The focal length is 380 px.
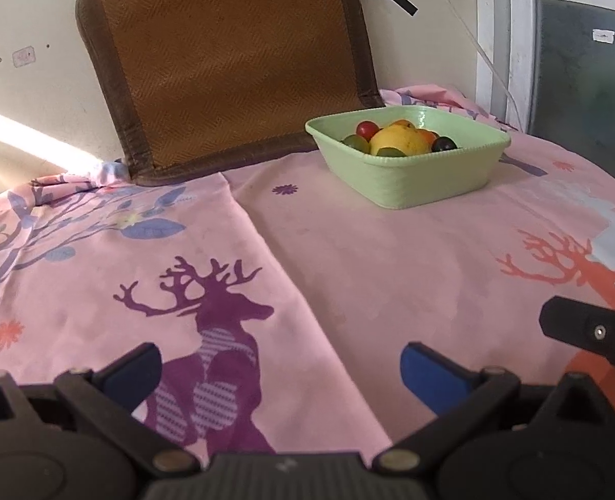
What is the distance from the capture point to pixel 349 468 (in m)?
0.056

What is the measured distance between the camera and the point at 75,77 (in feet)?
1.353

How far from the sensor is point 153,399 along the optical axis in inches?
7.11

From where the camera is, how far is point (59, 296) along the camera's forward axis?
259 millimetres

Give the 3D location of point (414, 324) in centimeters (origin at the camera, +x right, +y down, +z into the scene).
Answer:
(6.4, 4.4, 21.8)

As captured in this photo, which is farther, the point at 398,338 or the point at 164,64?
the point at 164,64

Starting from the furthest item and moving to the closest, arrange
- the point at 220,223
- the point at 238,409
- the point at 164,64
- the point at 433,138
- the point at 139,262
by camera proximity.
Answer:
the point at 164,64 → the point at 433,138 → the point at 220,223 → the point at 139,262 → the point at 238,409

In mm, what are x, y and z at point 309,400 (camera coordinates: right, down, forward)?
(1, 75, 181)

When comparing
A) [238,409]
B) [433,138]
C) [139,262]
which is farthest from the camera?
[433,138]

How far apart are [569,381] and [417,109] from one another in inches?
16.89

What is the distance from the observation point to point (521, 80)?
552 millimetres

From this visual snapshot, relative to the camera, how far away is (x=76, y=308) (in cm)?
24.6

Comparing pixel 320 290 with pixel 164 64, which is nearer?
pixel 320 290

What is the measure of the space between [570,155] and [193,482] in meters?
0.563

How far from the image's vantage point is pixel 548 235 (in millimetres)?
281

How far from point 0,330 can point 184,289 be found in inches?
6.43

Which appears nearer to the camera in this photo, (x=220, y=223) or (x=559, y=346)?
(x=559, y=346)

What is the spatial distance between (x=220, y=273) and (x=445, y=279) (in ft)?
0.521

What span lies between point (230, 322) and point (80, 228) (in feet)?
0.803

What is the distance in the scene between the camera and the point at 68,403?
0.231 feet

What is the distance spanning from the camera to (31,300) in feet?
0.842

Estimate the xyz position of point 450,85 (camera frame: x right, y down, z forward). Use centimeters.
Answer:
(27.1, -30.8, 63.4)

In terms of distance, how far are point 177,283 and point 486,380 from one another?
8.88 inches
